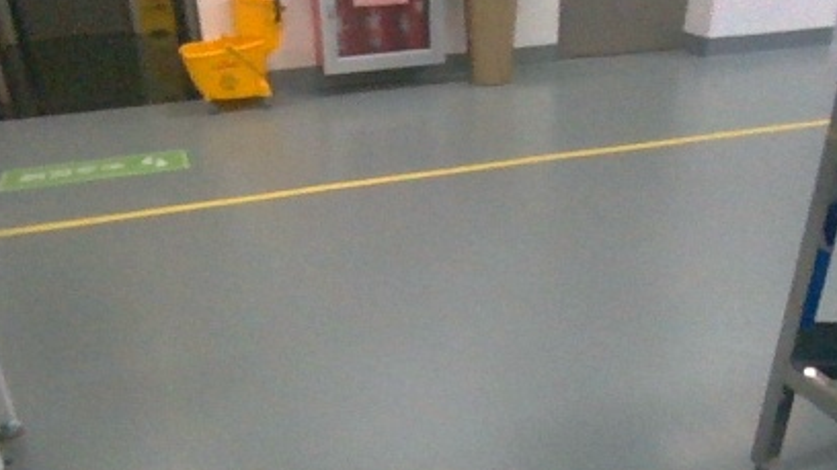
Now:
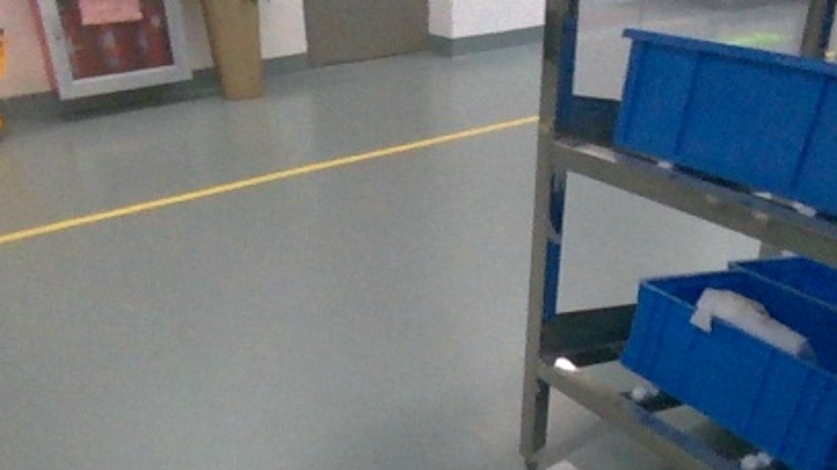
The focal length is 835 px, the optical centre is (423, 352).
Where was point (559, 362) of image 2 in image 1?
[809, 372]
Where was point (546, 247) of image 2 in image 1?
[816, 254]
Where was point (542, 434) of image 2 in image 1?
[778, 443]
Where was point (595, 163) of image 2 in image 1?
out of view
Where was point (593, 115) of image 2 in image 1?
out of view
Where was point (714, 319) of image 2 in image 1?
out of view
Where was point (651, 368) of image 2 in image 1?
out of view
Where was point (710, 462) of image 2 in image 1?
out of view
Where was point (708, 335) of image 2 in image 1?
out of view
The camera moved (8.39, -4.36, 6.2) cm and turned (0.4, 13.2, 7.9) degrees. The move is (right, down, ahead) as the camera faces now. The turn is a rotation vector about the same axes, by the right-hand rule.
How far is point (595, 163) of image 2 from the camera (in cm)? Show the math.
Same point in image 1: out of view, so can't triangulate
Depth by eye: about 126.9 cm
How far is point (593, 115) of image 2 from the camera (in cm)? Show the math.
Same point in image 1: out of view, so can't triangulate
Depth by eye: about 136.1 cm
